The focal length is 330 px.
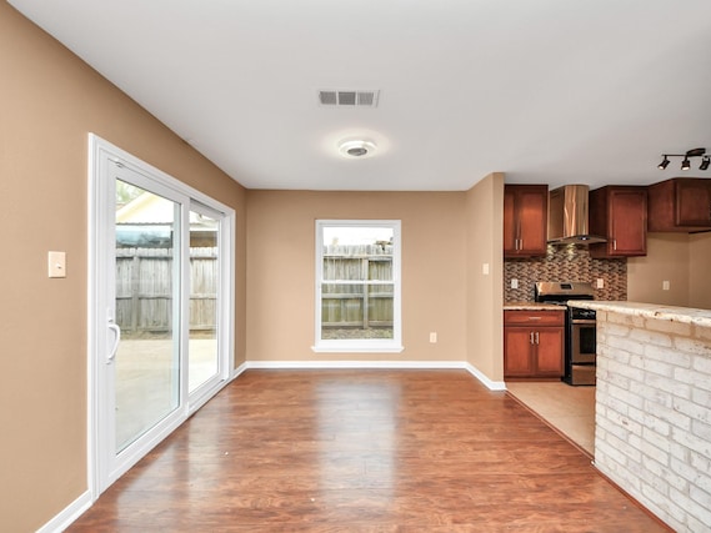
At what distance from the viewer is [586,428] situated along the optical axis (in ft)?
9.17

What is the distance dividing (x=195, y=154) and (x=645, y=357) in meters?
3.67

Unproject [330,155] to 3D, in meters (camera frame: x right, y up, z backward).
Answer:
(-0.24, 1.05, -3.15)

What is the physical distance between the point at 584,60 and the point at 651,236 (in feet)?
13.6

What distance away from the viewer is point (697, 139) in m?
2.75

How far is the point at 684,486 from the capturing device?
161 cm

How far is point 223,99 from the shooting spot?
2154mm

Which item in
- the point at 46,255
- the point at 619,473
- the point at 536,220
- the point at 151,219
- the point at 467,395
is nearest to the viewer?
the point at 46,255

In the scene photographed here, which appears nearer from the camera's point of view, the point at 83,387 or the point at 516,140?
the point at 83,387

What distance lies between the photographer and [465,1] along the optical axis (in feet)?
4.48

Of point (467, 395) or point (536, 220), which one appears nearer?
point (467, 395)

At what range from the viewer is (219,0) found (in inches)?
54.4

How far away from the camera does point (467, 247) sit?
14.8 ft

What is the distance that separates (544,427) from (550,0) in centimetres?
296

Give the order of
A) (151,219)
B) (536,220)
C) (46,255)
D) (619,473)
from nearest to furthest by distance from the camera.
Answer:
(46,255) → (619,473) → (151,219) → (536,220)

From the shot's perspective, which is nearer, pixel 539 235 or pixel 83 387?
pixel 83 387

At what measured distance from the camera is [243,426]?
284 centimetres

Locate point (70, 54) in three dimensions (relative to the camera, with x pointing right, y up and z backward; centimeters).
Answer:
(-148, 110, -174)

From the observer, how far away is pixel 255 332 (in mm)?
4544

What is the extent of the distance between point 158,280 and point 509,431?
3103 mm

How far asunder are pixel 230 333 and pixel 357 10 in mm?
3511

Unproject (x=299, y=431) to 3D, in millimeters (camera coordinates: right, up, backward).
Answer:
(-461, -1351, -2741)

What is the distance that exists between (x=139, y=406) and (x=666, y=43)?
12.7 ft
